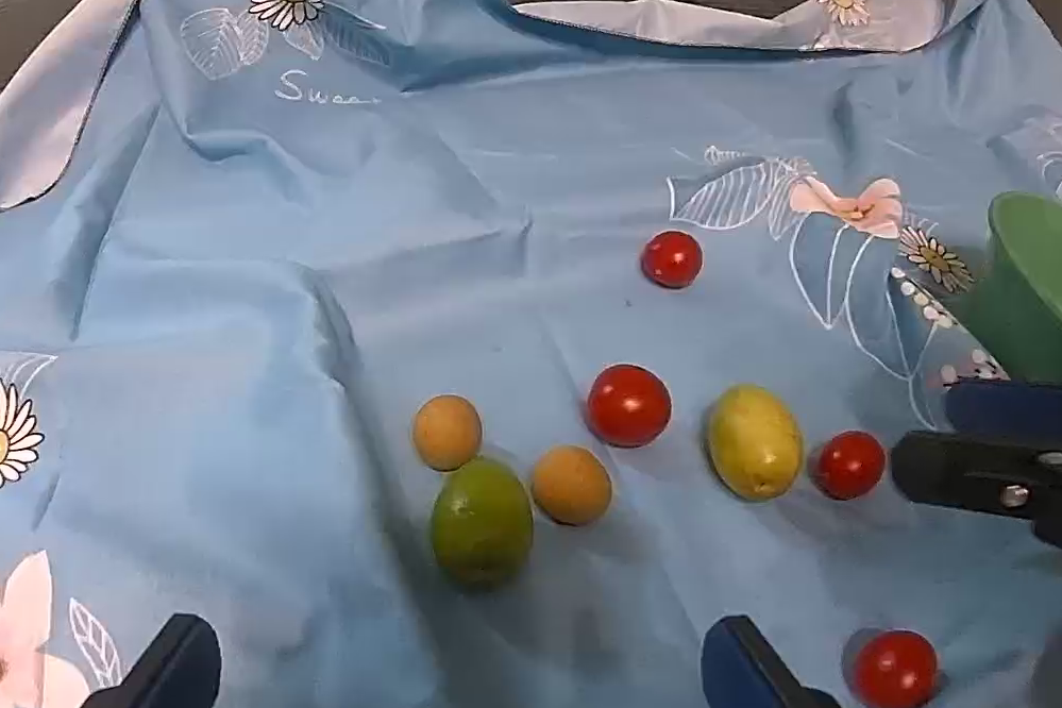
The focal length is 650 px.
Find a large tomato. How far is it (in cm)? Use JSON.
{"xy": [628, 405], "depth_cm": 23.3}
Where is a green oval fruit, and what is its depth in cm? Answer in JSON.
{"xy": [481, 515], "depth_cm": 19.7}
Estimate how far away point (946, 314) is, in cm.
24.8
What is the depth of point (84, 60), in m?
0.38
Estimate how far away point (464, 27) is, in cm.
45.4
